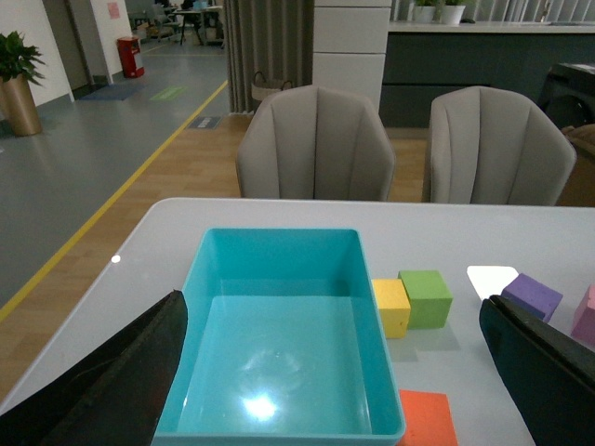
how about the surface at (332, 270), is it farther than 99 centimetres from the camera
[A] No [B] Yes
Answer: A
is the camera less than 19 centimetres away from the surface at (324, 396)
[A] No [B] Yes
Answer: A
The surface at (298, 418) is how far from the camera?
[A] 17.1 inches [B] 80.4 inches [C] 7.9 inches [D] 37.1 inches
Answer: A
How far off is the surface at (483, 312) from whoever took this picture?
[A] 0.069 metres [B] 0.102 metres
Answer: B
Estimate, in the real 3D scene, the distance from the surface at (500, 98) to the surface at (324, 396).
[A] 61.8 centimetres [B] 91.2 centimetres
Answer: B
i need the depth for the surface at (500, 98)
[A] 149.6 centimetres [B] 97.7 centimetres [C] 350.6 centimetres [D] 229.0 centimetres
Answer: B
